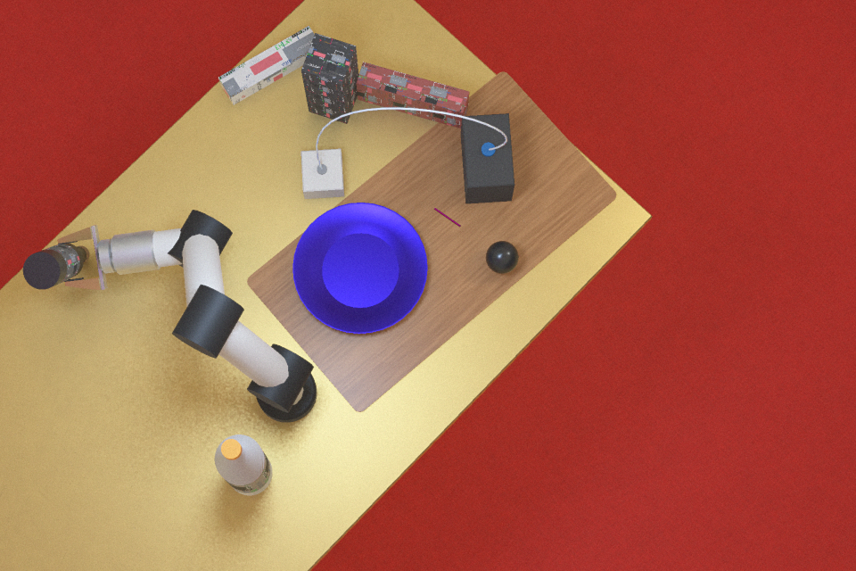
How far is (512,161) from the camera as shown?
287.8cm

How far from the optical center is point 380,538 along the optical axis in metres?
3.556

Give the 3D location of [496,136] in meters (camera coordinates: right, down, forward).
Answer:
(0.115, -0.251, 2.887)

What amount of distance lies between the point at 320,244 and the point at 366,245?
0.078 m

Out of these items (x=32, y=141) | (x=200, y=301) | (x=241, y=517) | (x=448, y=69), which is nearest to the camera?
(x=200, y=301)

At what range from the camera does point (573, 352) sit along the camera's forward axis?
3.648 m

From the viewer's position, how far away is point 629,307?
144.55 inches

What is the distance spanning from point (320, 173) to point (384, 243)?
16.3 cm

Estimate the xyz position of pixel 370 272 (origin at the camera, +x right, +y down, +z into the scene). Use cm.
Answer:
(-9.9, -2.2, 293.4)

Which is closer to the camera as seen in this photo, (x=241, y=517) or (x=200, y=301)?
(x=200, y=301)

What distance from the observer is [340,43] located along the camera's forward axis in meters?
2.814

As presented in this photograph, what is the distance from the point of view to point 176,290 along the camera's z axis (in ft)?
9.618

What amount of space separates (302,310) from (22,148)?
3.664 ft

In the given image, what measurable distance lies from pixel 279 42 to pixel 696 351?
3.956ft

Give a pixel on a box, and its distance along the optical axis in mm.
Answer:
(267, 66), 2981 mm

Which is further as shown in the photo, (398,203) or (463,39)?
(463,39)

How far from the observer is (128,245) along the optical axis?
2768 mm

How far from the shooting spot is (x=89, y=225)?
2957mm
